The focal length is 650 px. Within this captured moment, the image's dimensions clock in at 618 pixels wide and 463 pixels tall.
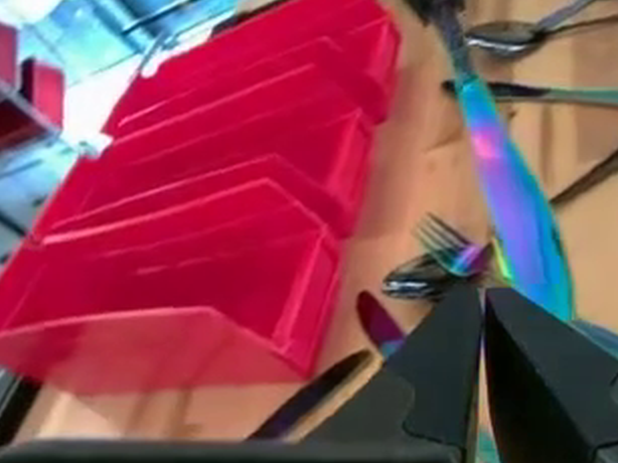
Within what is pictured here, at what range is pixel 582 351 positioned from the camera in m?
0.07

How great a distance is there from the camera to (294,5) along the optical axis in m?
0.61

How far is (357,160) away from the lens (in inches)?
21.08

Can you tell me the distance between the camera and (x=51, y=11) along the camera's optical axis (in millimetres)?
3861

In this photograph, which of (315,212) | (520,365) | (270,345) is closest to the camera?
(520,365)

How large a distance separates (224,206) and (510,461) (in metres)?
0.39

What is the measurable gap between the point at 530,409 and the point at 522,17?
58.1 centimetres

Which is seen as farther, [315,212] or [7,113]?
[7,113]

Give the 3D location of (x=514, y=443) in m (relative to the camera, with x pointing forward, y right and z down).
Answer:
(0.073, 0.024, 0.024)

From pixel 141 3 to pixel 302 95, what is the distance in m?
3.66

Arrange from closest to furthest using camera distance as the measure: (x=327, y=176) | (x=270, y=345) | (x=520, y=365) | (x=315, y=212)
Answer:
1. (x=520, y=365)
2. (x=270, y=345)
3. (x=315, y=212)
4. (x=327, y=176)

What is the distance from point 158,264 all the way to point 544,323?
0.47 m

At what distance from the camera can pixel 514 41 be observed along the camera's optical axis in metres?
0.55

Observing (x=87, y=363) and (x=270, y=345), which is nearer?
(x=270, y=345)

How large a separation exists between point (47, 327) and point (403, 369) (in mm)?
431

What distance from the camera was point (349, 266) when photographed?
19.32 inches

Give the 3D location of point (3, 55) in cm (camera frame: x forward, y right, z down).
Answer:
(370.6, -161.3, -94.7)

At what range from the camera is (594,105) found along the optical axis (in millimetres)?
450

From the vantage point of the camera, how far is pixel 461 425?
0.06 metres

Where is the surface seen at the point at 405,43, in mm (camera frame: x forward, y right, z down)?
(660, 101, -195)

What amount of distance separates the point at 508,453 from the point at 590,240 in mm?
338

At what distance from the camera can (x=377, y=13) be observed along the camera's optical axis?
0.61 metres

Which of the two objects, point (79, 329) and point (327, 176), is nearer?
point (79, 329)
